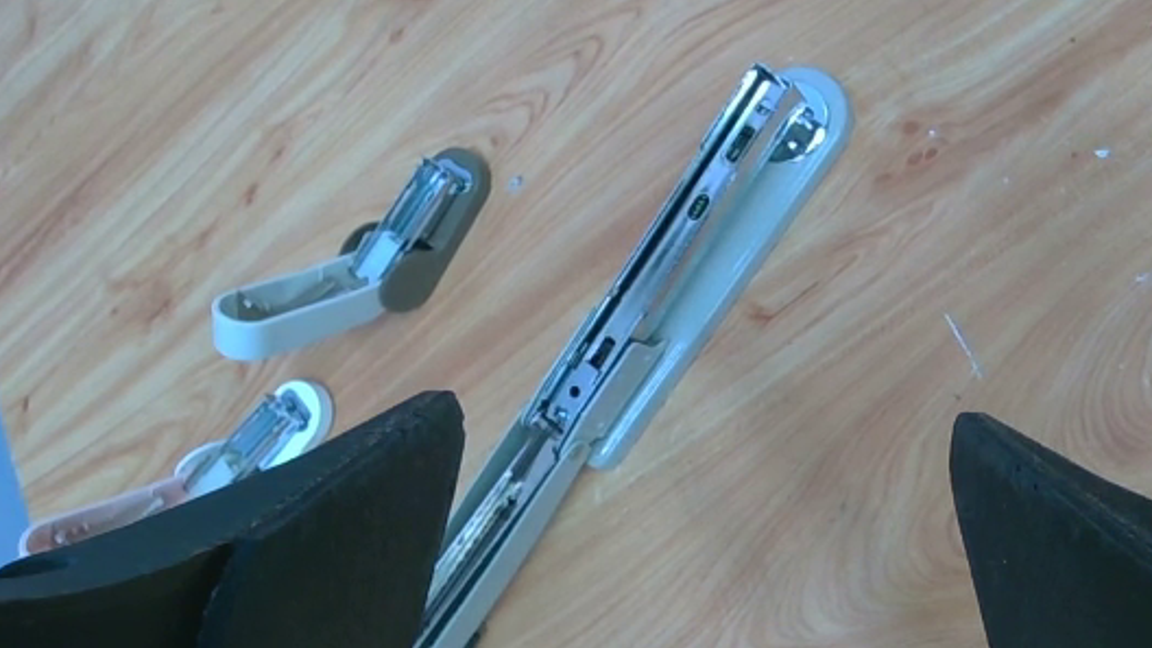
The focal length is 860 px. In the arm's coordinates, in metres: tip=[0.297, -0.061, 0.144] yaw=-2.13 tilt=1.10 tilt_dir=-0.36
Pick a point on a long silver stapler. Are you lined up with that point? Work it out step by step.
Long silver stapler: pixel (649, 308)
Spot straight below the gripper: (855, 452)
Error right in the picture ≈ -0.059 m
Error up in the picture ≈ 0.044 m
Picture right, in the arm's axes = (cos(yaw), sin(yaw)) = (cos(-2.13), sin(-2.13)) = (-0.531, -0.848)
Picture up, in the arm's axes = (-sin(yaw), cos(yaw)) = (0.848, -0.531)
Move = error right × picture right + error up × picture up = -0.059 × (-0.531, -0.848) + 0.044 × (0.848, -0.531) = (0.069, 0.027) m
New position = tip + move = (0.297, -0.061) + (0.069, 0.027) = (0.366, -0.034) m
Length of the move = √(0.069² + 0.027²) = 0.074 m
Lined up (within 0.02 m)? 0.074 ≥ 0.02, so no
